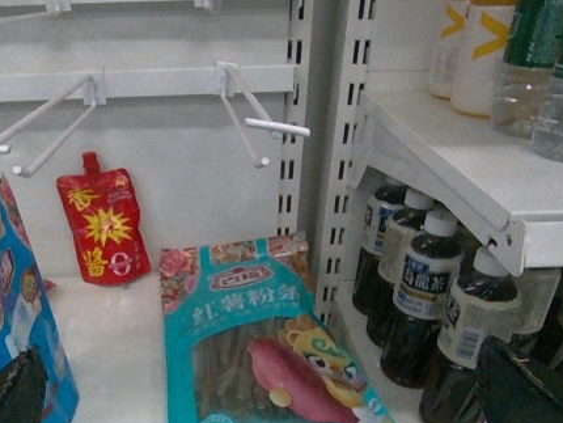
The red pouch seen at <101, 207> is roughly 9.1 centimeters across.
